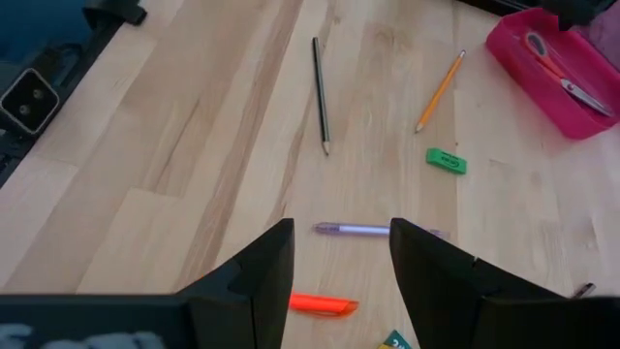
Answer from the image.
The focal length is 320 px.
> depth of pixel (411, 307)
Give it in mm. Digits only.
89
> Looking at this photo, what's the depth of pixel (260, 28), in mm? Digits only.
398
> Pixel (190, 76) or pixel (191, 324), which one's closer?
pixel (191, 324)
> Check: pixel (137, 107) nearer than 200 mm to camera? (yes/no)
no
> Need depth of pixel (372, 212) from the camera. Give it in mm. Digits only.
323
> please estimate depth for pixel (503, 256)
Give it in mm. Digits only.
336
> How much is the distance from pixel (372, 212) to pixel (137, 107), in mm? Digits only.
262
